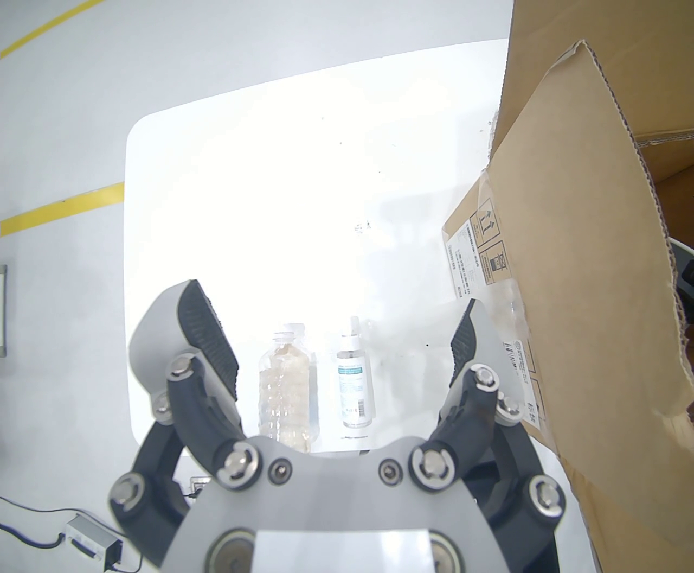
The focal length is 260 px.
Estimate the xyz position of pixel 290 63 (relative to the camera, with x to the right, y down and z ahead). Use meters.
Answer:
(-0.211, -1.027, 1.129)

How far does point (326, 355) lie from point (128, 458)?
1.254 metres

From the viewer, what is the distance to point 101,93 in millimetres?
1235

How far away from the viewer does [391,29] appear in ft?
3.586

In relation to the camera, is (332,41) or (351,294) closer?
(351,294)

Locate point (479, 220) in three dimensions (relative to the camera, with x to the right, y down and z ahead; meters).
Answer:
(0.131, -0.063, 0.236)

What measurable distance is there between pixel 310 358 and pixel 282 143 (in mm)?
338

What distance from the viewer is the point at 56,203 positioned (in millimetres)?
1198

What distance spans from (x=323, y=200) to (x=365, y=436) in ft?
1.137

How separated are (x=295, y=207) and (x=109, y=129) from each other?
4.916 feet

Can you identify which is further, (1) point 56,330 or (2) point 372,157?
(1) point 56,330

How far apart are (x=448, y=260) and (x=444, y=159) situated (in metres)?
0.151

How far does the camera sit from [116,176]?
116.9 cm

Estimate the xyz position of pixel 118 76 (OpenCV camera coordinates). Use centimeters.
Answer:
(-115.1, -111.6, 123.4)

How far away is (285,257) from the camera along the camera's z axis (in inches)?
15.50

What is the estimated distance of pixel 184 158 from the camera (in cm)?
42.9

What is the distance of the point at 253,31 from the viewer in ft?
3.843

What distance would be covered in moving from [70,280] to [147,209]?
1180mm

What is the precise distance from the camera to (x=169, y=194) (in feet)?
1.401

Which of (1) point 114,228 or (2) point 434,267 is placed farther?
(1) point 114,228

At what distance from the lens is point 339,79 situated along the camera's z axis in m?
0.403
